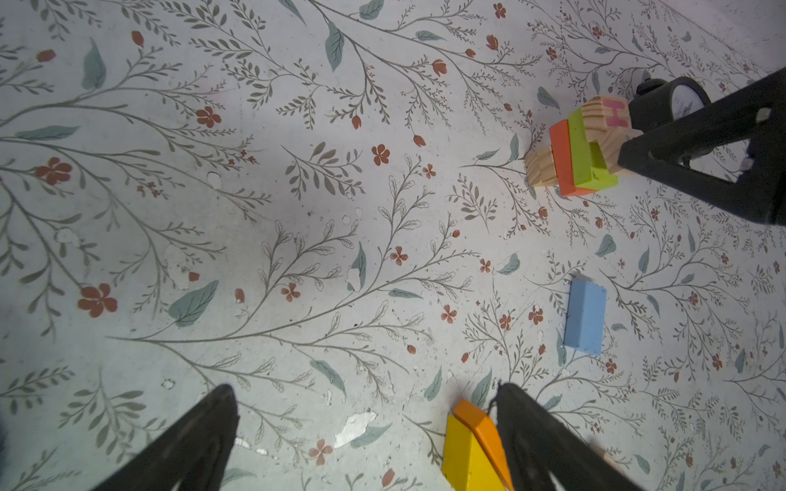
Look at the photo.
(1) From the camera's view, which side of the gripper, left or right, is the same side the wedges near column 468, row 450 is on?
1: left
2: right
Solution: 2
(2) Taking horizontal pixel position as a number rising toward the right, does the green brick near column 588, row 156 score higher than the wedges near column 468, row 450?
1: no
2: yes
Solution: 2
